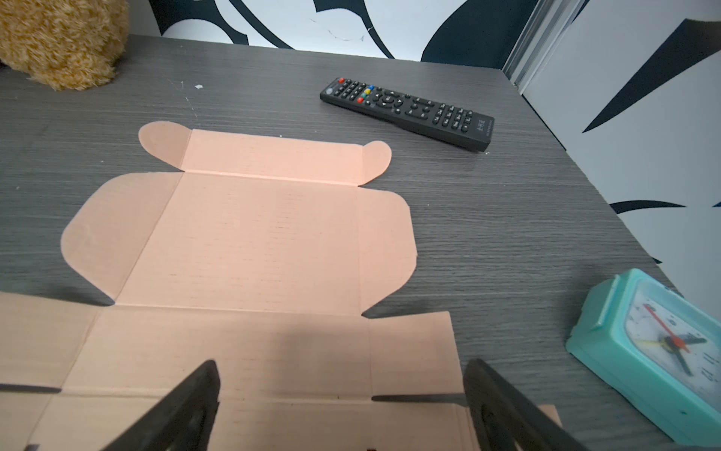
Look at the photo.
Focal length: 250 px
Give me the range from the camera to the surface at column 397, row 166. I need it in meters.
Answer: 0.227
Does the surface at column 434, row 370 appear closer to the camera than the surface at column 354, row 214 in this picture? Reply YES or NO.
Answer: YES
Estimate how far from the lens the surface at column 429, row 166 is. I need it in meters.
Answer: 0.232
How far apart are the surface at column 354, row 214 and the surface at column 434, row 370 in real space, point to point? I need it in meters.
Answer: 0.105
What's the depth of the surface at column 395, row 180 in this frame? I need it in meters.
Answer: 0.217
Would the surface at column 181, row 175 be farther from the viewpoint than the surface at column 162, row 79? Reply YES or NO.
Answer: NO
